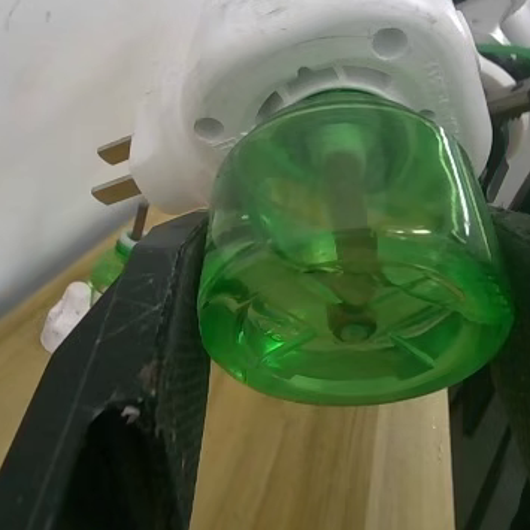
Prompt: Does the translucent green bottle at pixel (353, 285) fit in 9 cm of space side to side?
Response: yes

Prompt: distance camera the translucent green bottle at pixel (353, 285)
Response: 0.076 m

